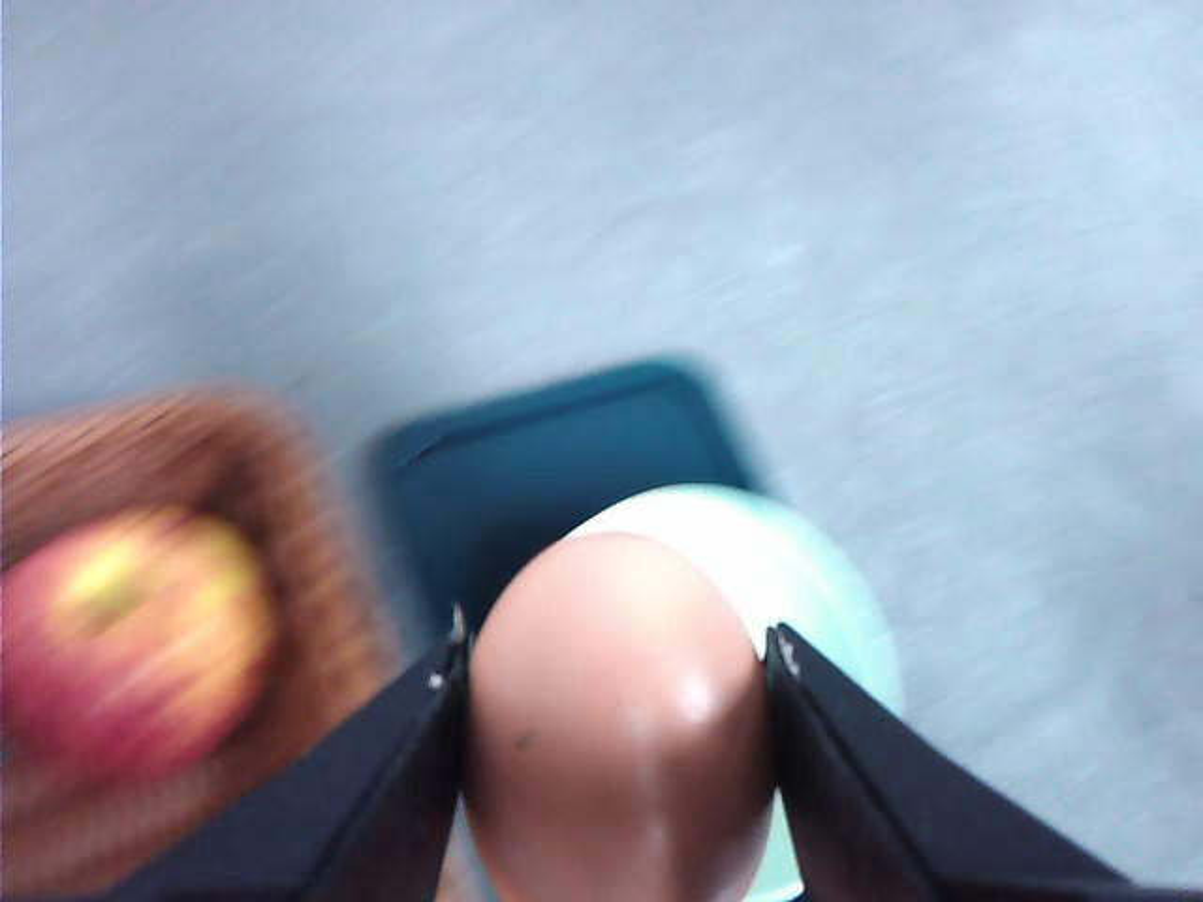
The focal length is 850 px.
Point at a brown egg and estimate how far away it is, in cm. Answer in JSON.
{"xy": [621, 769], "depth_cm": 9.5}
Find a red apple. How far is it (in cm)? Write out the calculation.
Location: (140, 624)
Opposite edges: (138, 510), (138, 777)
Span in pixels = 777 - 510 = 267 px
Actual span ~ 7.8 cm
Depth = focal length * actual span / span in pixels = 850 * 7.8 / 267 = 24.8 cm
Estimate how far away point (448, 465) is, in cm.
36.5
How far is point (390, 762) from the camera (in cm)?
8.9
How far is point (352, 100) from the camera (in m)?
0.448
